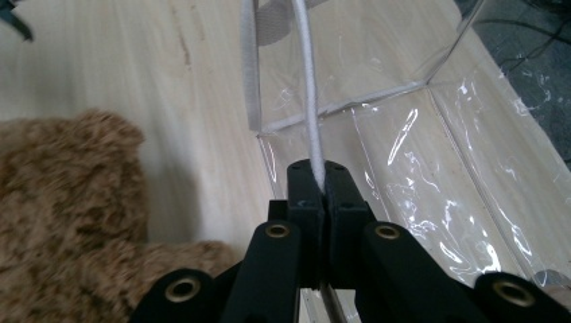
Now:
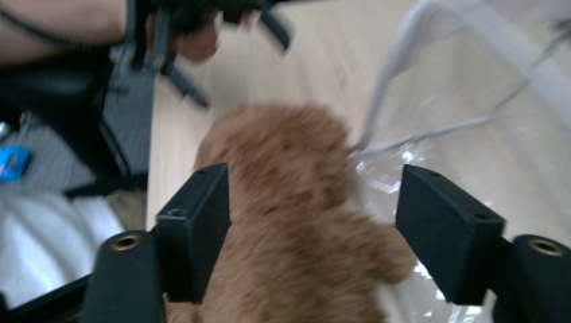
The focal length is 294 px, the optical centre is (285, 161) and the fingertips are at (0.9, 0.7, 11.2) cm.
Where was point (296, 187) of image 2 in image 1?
[28, 241]
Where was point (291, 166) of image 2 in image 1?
[13, 217]
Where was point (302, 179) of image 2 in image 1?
[35, 230]
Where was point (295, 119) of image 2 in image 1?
[49, 137]
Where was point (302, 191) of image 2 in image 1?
[36, 244]
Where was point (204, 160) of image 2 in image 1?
out of view
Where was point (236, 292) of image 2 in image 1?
out of view
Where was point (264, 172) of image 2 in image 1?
out of view
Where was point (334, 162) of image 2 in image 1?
[96, 192]
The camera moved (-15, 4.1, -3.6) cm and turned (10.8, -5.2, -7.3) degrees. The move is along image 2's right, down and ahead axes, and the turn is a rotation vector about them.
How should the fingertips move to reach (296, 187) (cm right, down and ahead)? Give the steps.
In image 1: (28, 241)
Lens distortion: small
Corrected for the turn = (28, 241) rotated by (-10.8, 5.2, 7.3) degrees = (48, 263)
Disparity in x = 48 − 296 = -248 px
Pixels from centre = 48 − 285 = -237 px
Depth = (focal length × move right − pixels from centre × move ahead) / disparity = (294 × (-15) − (-237) × (-3.6)) / (-248) = (-4410 − 853.2) / (-248) = -5263.2 / (-248) = 21.2 cm
Right of the camera = (x − centre x) × depth / focal length = (296 − 285) × 21.2 / 294 = 0.8 cm
Down from the camera = (y − centre y) × depth / focal length = (187 − 161) × 21.2 / 294 = 1.9 cm
From the fingertips = (right, down, depth) − fingertips = (0.8, 1.9, 21.2) − (0.9, 0.7, 11.2) = (-0.1, 1.2, 10.0) cm
Between the fingers? no
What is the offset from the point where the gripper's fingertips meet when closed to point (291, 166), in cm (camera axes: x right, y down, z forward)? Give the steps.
In image 1: (13, 217)
Lens distortion: small
Corrected for the turn = (13, 217) rotated by (-10.8, 5.2, 7.3) degrees = (41, 237)
Disparity in x = 41 − 291 = -250 px
Pixels from centre = 41 − 285 = -244 px
Depth = (focal length × move right − pixels from centre × move ahead) / disparity = (294 × (-15) − (-244) × (-3.6)) / (-250) = (-4410 − 878.4) / (-250) = -5288.4 / (-250) = 21.2 cm
Right of the camera = (x − centre x) × depth / focal length = (291 − 285) × 21.2 / 294 = 0.4 cm
Down from the camera = (y − centre y) × depth / focal length = (166 − 161) × 21.2 / 294 = 0.4 cm
From the fingertips = (right, down, depth) − fingertips = (0.4, 0.4, 21.2) − (0.9, 0.7, 11.2) = (-0.5, -0.3, 10.0) cm
Between the fingers? no
